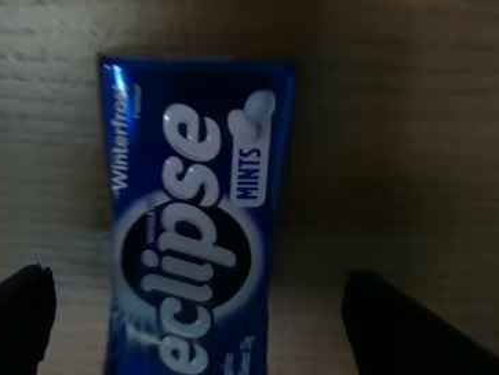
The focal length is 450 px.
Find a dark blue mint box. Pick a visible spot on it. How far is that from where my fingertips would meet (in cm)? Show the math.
Where the fingertips would meet: at (205, 269), depth ≈ 9.9 cm
Dark blue mint box: at (196, 113), depth ≈ 8.1 cm
Ahead = object depth - fingertip depth = 8.1 - 9.9 = -1.8 cm
Right of the fingertips ≈ -0.2 cm
Down from the fingertips ≈ -3.4 cm
Straight-line distance = sqrt(ahead^2 + right^2 + down^2) = sqrt((-1.8)^2 + (-0.2)^2 + (-3.4)^2) = 3.9 cm
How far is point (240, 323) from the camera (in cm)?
9.2
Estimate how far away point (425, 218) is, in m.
0.114
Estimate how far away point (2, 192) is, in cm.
11.0
